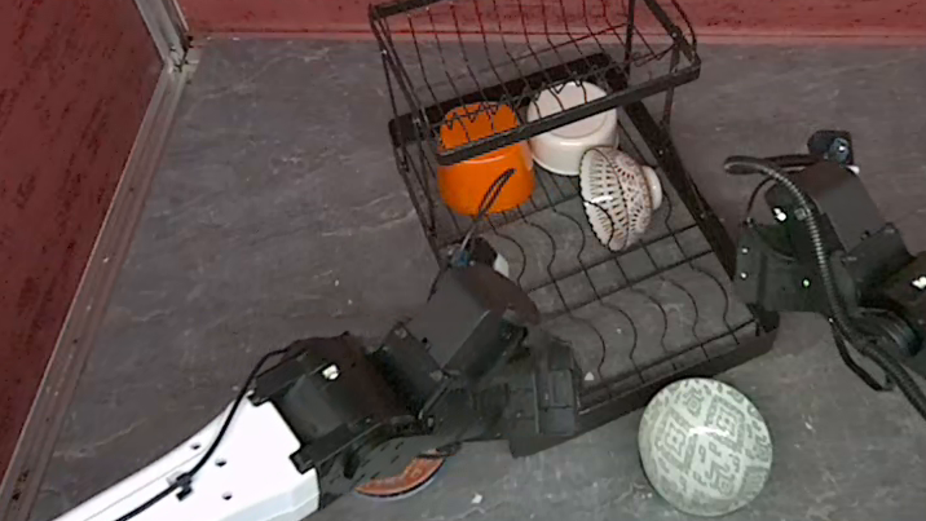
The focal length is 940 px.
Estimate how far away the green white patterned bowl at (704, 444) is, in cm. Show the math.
Edges: (657, 490), (751, 397)
Real span ≈ 11.8 cm
Span in pixels = sqrt((751 - 657)^2 + (490 - 397)^2) = 132 px
Depth = focal length * real span / span in pixels = 940 * 11.8 / 132 = 84.0 cm
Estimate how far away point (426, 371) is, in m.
0.567
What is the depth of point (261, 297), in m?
0.995
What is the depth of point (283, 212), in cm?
106.3
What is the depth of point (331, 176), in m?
1.102
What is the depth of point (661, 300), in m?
0.985
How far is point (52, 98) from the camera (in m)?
0.988
